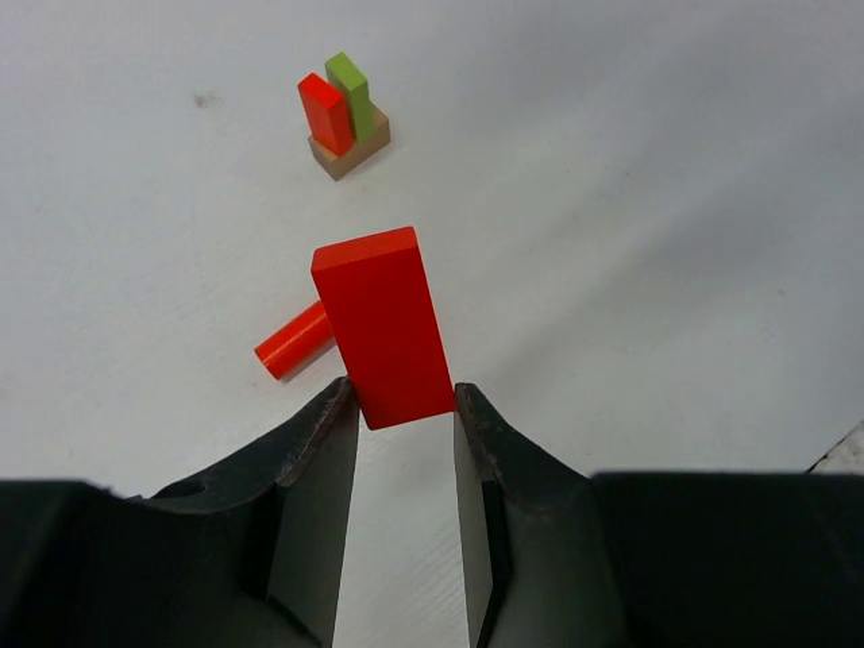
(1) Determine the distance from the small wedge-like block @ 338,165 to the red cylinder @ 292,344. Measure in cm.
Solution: 12.5 centimetres
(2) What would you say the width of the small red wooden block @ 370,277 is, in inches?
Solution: 1.0 inches
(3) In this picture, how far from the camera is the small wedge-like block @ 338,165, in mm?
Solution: 347 millimetres
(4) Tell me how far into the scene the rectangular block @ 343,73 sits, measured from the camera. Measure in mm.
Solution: 296 millimetres
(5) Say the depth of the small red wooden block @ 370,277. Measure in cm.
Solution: 11.9 centimetres
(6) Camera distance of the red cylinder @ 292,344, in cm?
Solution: 30.9 centimetres
